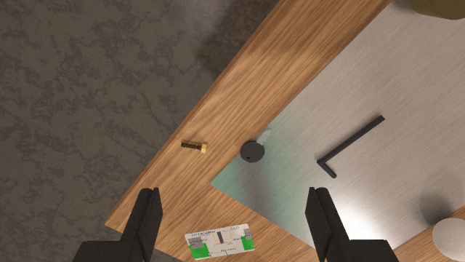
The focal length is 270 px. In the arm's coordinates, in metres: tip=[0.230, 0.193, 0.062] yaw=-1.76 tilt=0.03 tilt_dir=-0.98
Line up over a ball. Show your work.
Ball: at (450, 238)
Spot straight below the gripper: (228, 87)
Offset right in the picture ≈ 0.263 m
Offset up in the picture ≈ -0.178 m
Picture right, in the arm's axes = (cos(yaw), sin(yaw)) = (cos(-1.76), sin(-1.76)) = (-0.188, -0.982)
Picture up, in the arm's axes = (-sin(yaw), cos(yaw)) = (0.982, -0.188)
Move = offset right × picture right + offset up × picture up = 0.263 × (-0.188, -0.982) + (-0.178) × (0.982, -0.188) = (-0.224, -0.225) m
Goal = tip + move = (0.230, 0.193) + (-0.224, -0.225) = (0.006, -0.032) m
Distance to move = √((-0.224)² + (-0.225)²) = 0.317 m
Lined up to begin with (within 0.02 m)? 0.317 ≥ 0.02, so no
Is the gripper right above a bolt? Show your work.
Bolt: at (195, 147)
Spot straight below the gripper: (228, 87)
Offset right in the picture ≈ -0.036 m
Offset up in the picture ≈ -0.063 m
Picture right, in the arm's axes = (cos(yaw), sin(yaw)) = (cos(-1.76), sin(-1.76)) = (-0.188, -0.982)
Picture up, in the arm's axes = (-sin(yaw), cos(yaw)) = (0.982, -0.188)
Move = offset right × picture right + offset up × picture up = -0.036 × (-0.188, -0.982) + (-0.063) × (0.982, -0.188) = (-0.055, 0.047) m
Goal = tip + move = (0.230, 0.193) + (-0.055, 0.047) = (0.175, 0.240) m
Distance to move = √((-0.055)² + 0.047²) = 0.072 m
Lined up (within 0.02 m)? 0.072 ≥ 0.02, so no
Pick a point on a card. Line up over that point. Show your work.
Card: at (220, 241)
Spot straight below the gripper: (228, 87)
Offset right in the picture ≈ -0.012 m
Offset up in the picture ≈ -0.218 m
Picture right, in the arm's axes = (cos(yaw), sin(yaw)) = (cos(-1.76), sin(-1.76)) = (-0.188, -0.982)
Picture up, in the arm's axes = (-sin(yaw), cos(yaw)) = (0.982, -0.188)
Move = offset right × picture right + offset up × picture up = -0.012 × (-0.188, -0.982) + (-0.218) × (0.982, -0.188) = (-0.212, 0.053) m
Goal = tip + move = (0.230, 0.193) + (-0.212, 0.053) = (0.018, 0.246) m
Distance to move = √((-0.212)² + 0.053²) = 0.219 m
Lined up to begin with (within 0.02 m)? 0.219 ≥ 0.02, so no
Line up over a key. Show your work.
Key: at (254, 148)
Spot straight below the gripper: (228, 87)
Offset right in the picture ≈ 0.027 m
Offset up in the picture ≈ -0.067 m
Picture right, in the arm's axes = (cos(yaw), sin(yaw)) = (cos(-1.76), sin(-1.76)) = (-0.188, -0.982)
Picture up, in the arm's axes = (-sin(yaw), cos(yaw)) = (0.982, -0.188)
Move = offset right × picture right + offset up × picture up = 0.027 × (-0.188, -0.982) + (-0.067) × (0.982, -0.188) = (-0.071, -0.014) m
Goal = tip + move = (0.230, 0.193) + (-0.071, -0.014) = (0.159, 0.179) m
Distance to move = √((-0.071)² + (-0.014)²) = 0.072 m
Lined up to begin with (within 0.02 m)? 0.072 ≥ 0.02, so no
